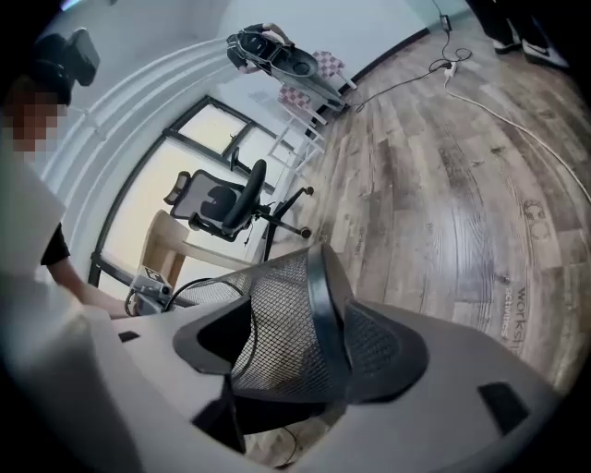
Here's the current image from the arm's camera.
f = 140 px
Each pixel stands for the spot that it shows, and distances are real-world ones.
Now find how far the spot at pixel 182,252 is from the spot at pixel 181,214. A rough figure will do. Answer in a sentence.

As the crow flies, the spot at pixel 181,214 to the spot at pixel 182,252 is 671 millimetres.

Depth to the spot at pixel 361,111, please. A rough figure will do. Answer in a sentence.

The camera sees the spot at pixel 361,111 at a depth of 940 millimetres.

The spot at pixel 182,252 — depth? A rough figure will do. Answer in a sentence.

The range from the camera to the spot at pixel 182,252 is 544 millimetres.

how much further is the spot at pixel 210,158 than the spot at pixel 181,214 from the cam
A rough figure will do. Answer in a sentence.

From the camera, the spot at pixel 210,158 is more distant than the spot at pixel 181,214 by 468 millimetres.

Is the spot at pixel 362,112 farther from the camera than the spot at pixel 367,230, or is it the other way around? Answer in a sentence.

Given the spot at pixel 362,112 and the spot at pixel 367,230, the farther one from the lens is the spot at pixel 362,112.

